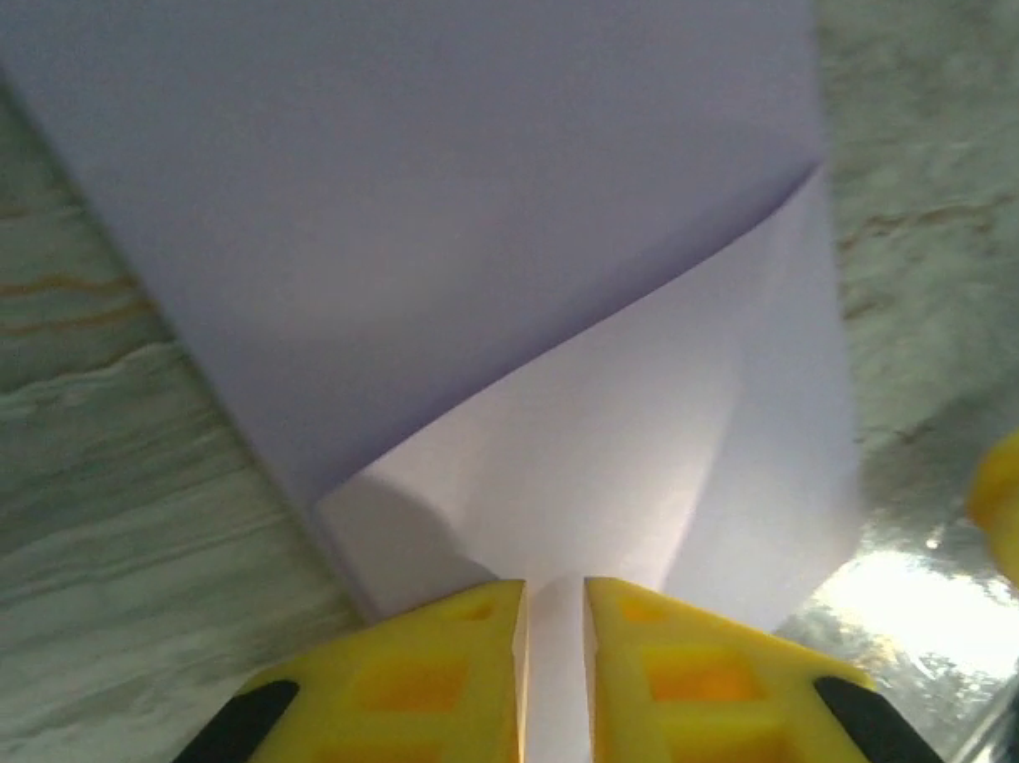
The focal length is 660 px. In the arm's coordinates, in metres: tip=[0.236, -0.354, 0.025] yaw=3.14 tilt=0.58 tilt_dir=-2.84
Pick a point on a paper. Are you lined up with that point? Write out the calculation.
Paper: pixel (502, 216)
Going straight down, the gripper lands at: (518, 579)
Gap right in the picture ≈ -0.003 m
Gap up in the picture ≈ 0.054 m
Picture right, in the arm's axes = (cos(yaw), sin(yaw)) = (cos(3.14), sin(3.14)) = (-1.000, 0.002)
Picture up, in the arm's axes = (-sin(yaw), cos(yaw)) = (-0.002, -1.000)
Move = gap right × picture right + gap up × picture up = -0.003 × (-1.000, 0.002) + 0.054 × (-0.002, -1.000) = (0.003, -0.054) m
New position = tip + move = (0.236, -0.354) + (0.003, -0.054) = (0.239, -0.408) m
Distance to move = √(0.003² + (-0.054)²) = 0.054 m
Lined up (within 0.02 m)? 0.054 ≥ 0.02, so no
